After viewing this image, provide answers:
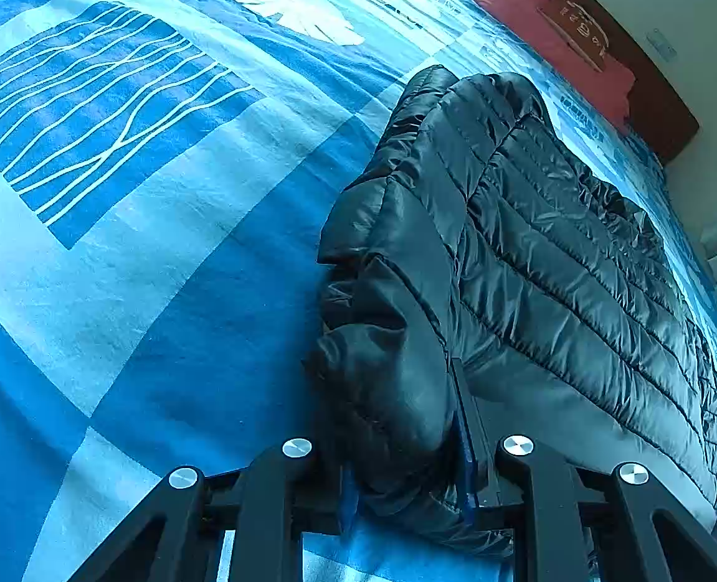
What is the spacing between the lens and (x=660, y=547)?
37mm

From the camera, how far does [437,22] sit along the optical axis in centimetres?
52.4

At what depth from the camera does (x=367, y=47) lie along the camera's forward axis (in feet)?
0.986

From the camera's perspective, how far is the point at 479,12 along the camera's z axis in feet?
2.957

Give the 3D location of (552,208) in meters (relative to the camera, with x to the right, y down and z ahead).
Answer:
(0.111, -0.048, 0.198)

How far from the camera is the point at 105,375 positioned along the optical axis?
0.101 metres

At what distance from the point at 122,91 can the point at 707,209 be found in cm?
171.3

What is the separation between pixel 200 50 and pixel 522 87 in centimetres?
22.8

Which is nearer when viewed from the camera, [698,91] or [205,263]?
[205,263]

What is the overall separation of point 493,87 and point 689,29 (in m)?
1.933

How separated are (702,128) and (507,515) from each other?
2.194 m

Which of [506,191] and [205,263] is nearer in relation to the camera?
[205,263]

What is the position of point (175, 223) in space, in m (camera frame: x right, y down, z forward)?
(-0.074, -0.026, 0.140)

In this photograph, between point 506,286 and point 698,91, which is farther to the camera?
point 698,91

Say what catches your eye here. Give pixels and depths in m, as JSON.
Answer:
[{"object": "blue patterned bedspread", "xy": [111, 211], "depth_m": 0.126}]

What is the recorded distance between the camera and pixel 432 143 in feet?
0.517

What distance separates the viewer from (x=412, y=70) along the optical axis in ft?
1.065

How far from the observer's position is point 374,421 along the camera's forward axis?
0.088 metres
